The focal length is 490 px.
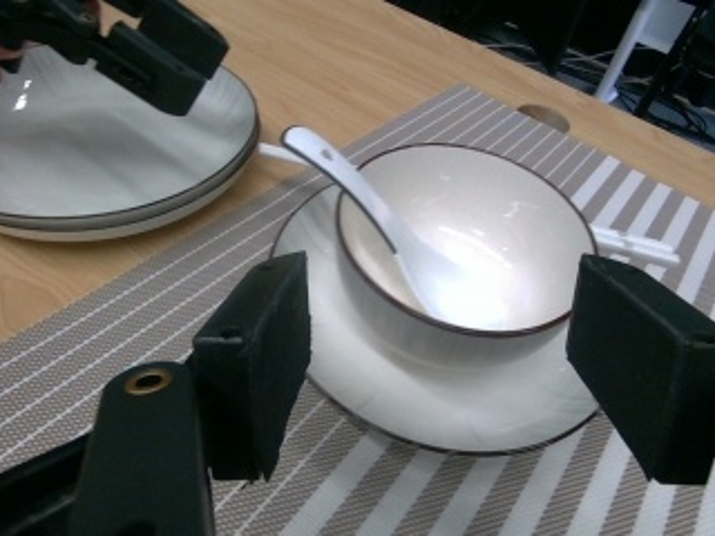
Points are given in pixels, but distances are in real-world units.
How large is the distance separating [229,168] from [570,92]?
0.362 metres

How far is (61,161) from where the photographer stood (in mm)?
304

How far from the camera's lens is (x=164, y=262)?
0.271 m

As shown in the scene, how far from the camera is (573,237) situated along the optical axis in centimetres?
21.4

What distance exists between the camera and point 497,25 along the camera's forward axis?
79.58 inches

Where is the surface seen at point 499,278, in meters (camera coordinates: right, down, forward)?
(0.070, 0.005, 0.235)

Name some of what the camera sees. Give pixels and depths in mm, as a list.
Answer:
- saucer (423, 391): 221 mm
- bowl (468, 240): 253 mm
- white spoon (367, 202): 210 mm

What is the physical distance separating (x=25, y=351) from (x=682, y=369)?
25.5 centimetres

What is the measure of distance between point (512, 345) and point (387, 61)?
36.9 cm

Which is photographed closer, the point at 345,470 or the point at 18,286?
the point at 345,470

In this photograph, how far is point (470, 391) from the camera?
0.225 m

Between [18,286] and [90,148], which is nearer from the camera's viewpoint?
[18,286]

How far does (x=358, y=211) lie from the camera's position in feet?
0.725

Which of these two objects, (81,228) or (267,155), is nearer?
(81,228)

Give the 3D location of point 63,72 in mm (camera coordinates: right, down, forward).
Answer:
(-196, -131, 338)

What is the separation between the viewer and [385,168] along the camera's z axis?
23.3 centimetres

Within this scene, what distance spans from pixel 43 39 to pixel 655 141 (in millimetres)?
450

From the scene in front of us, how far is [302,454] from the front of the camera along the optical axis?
20.8 centimetres
